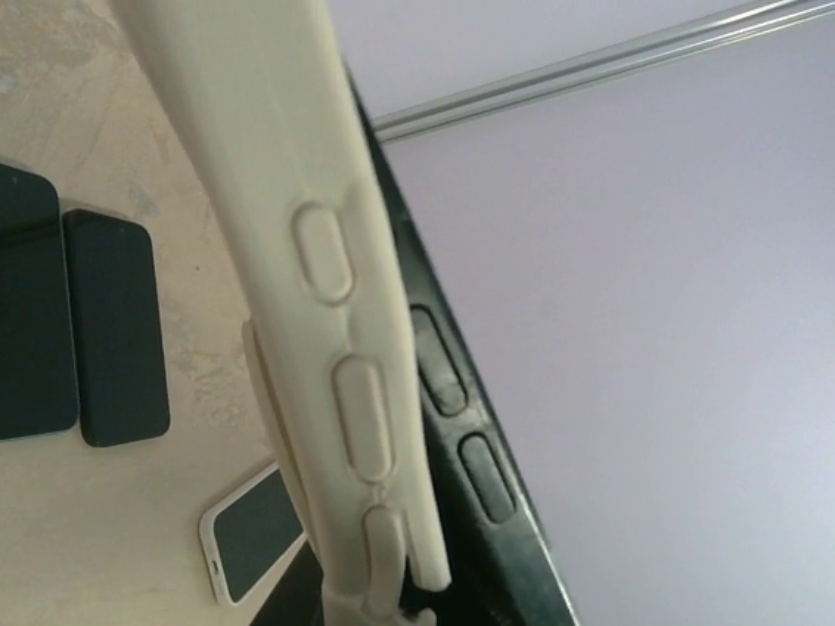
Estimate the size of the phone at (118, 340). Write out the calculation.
True size ≈ 14.6 cm
Edges: (107, 216), (127, 442)
Apparent size = √((127 − 107)² + (442 − 216)²) = 227 px
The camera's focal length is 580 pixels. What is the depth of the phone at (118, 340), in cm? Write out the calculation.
Depth = focal length × true size ÷ apparent size = 580 × 14.6 ÷ 227 = 37.3 cm
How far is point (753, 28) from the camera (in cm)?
66.2
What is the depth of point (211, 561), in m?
0.420
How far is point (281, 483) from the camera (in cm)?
51.7
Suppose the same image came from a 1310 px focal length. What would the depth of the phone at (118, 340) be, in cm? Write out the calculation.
Depth = focal length × true size ÷ apparent size = 1310 × 14.6 ÷ 227 = 84.3 cm
